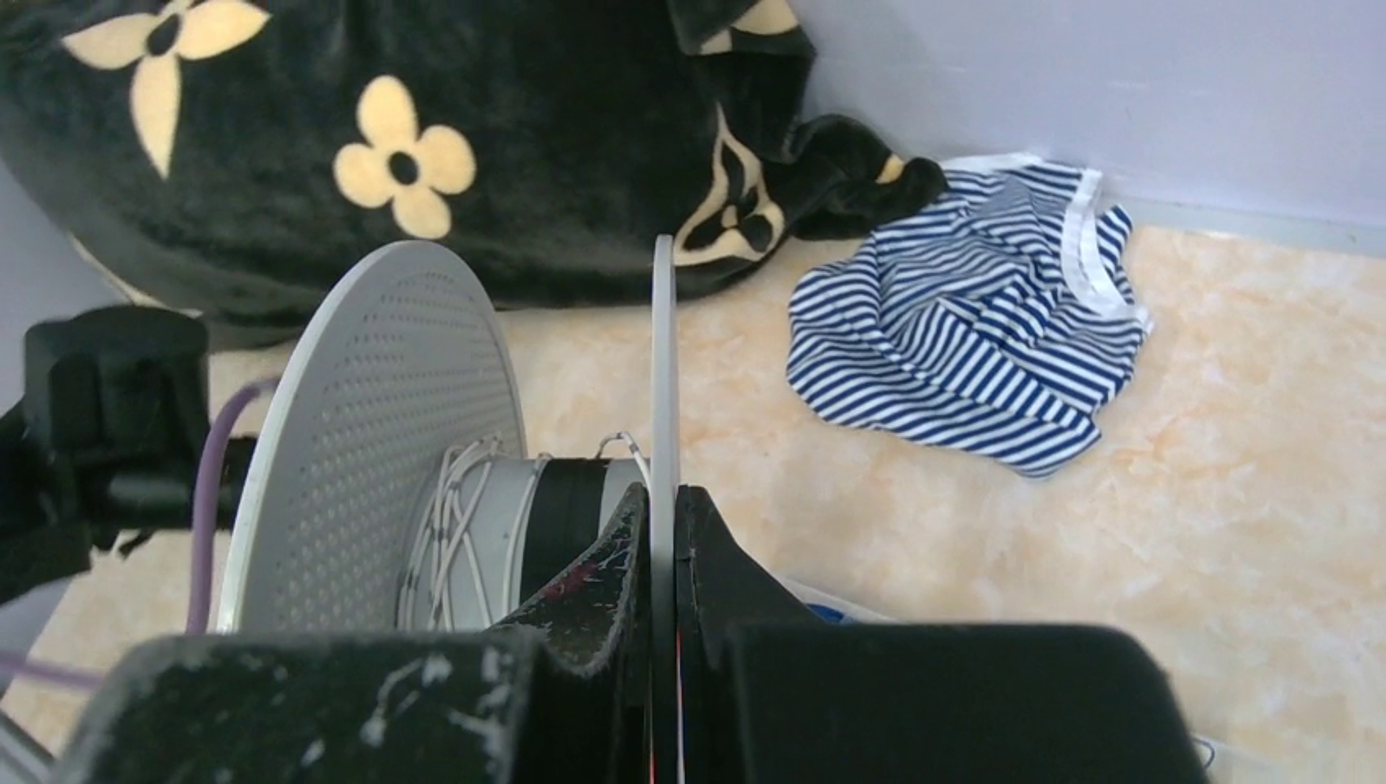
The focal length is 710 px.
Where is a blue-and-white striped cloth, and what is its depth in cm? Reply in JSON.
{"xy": [974, 327], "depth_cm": 47.6}
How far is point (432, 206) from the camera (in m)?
0.497
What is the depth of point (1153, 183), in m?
0.513
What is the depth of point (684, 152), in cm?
47.7
